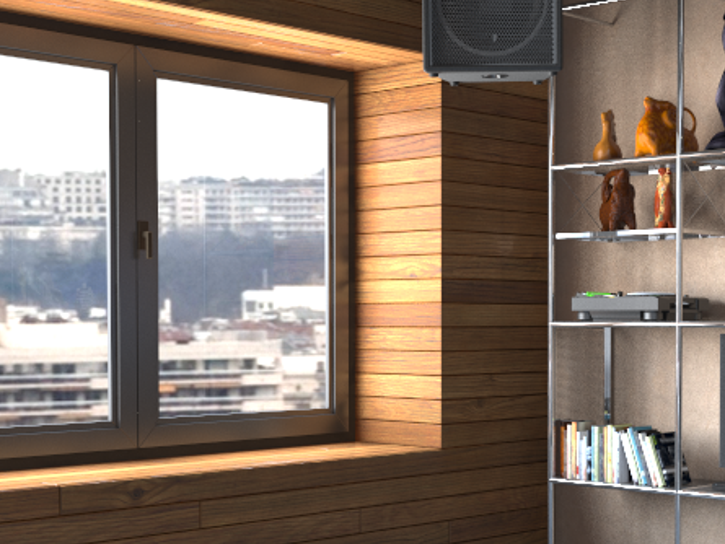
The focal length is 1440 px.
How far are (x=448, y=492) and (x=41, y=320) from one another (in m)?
1.59

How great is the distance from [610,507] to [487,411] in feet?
2.02

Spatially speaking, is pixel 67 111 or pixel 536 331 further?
pixel 536 331

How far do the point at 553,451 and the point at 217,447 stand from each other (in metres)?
1.21

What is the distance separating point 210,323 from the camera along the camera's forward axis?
514 centimetres

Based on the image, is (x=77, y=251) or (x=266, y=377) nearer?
(x=77, y=251)

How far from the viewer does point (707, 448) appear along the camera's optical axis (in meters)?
5.17

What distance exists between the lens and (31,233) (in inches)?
184

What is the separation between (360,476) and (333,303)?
31.9 inches

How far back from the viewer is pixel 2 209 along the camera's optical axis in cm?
461

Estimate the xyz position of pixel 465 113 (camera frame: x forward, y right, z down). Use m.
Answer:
(5.38, 0.38, -0.59)

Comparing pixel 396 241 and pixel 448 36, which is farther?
pixel 396 241

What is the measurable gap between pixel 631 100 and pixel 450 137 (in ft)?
2.40

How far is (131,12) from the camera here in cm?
462

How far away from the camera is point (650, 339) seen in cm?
537

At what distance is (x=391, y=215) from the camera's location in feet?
17.9

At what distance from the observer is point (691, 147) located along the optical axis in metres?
5.05

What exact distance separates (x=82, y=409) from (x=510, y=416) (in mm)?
1654

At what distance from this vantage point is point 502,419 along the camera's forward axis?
216 inches

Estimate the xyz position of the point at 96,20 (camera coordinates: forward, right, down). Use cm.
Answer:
(474, -84, -80)

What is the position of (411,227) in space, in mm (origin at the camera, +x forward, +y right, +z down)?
(5385, 183, -165)
